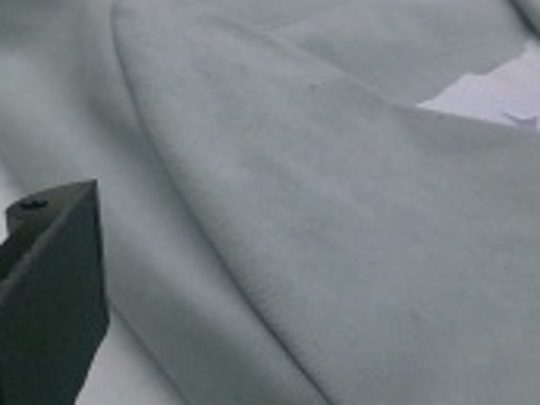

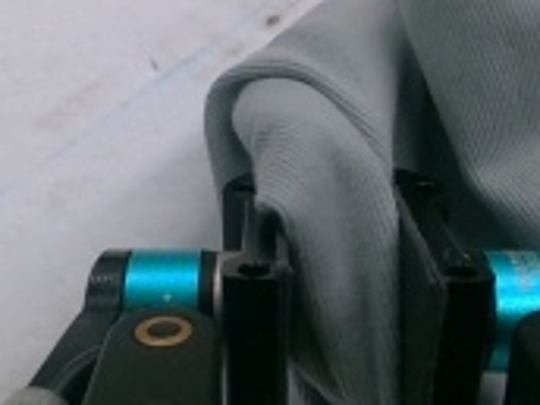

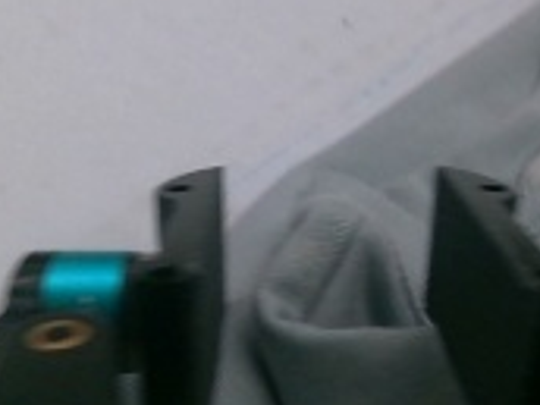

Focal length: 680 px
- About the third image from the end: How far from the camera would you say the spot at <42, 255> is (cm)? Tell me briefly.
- About 8.3 centimeters from the camera.
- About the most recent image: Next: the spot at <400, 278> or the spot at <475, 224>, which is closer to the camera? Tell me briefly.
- The spot at <475, 224> is nearer.
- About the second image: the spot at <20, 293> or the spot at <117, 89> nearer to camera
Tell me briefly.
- That would be the spot at <20, 293>.
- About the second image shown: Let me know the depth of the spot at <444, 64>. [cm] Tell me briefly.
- Maybe 12.1 centimeters.
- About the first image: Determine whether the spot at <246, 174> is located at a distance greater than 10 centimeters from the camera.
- Yes.
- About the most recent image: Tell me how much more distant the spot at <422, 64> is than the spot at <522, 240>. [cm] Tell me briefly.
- Roughly 10.1 centimeters farther from the camera.
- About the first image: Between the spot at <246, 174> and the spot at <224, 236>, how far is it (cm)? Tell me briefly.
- 1.9 centimeters
